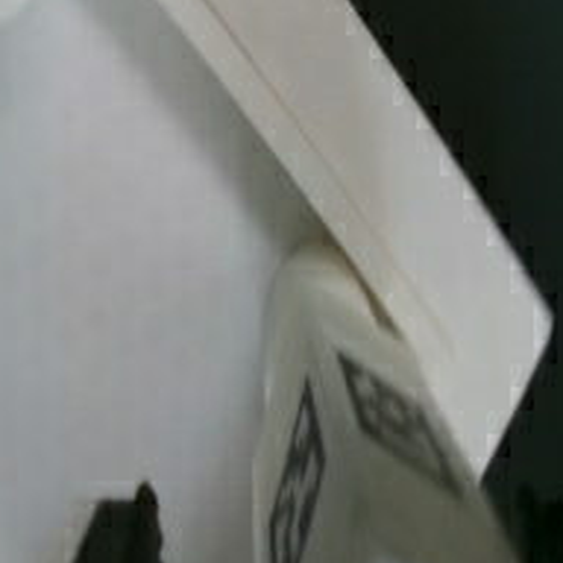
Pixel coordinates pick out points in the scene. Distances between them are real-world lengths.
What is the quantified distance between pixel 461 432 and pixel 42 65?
0.446ft

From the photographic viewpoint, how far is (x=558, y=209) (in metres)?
0.15

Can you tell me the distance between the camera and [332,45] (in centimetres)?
11.5

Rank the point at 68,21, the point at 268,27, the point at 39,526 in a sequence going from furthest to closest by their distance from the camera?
the point at 39,526 > the point at 68,21 > the point at 268,27

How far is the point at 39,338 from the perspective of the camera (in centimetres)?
15.1

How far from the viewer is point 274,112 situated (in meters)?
0.12

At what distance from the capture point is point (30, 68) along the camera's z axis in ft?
0.46

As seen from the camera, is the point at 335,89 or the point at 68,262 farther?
the point at 68,262

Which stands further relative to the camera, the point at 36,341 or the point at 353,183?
the point at 36,341

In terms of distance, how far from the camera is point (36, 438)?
156 mm

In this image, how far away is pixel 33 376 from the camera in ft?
0.50

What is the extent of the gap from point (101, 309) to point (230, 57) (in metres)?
0.07

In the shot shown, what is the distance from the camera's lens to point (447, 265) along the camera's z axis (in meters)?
0.12

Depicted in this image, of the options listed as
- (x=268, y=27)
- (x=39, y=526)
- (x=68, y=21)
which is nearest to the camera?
(x=268, y=27)

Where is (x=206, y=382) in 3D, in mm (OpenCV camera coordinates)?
(-25, 19, 155)

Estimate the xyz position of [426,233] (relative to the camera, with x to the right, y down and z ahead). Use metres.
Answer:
(0.039, -0.007, 0.123)

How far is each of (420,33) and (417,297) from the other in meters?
0.05

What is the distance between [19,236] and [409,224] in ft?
0.38

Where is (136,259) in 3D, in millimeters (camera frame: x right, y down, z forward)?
(-46, -4, 148)

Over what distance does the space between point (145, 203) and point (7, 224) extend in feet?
0.14

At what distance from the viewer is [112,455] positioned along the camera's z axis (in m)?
0.16

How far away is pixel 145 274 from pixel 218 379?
0.099ft
